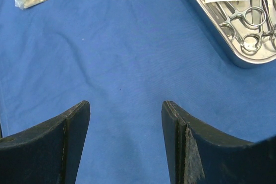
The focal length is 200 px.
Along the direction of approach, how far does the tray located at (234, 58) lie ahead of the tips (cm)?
around 9.6 centimeters

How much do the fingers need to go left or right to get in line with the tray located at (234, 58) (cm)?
right: 13.5 centimeters

